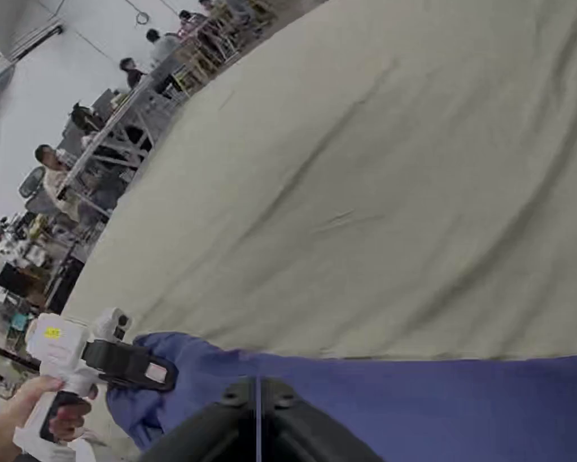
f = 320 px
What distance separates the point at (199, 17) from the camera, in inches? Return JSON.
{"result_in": 172.1}

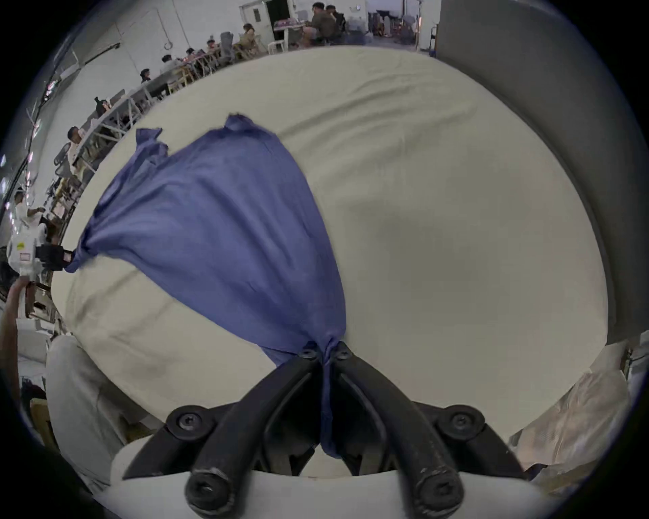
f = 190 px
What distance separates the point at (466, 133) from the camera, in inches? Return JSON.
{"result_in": 8.1}

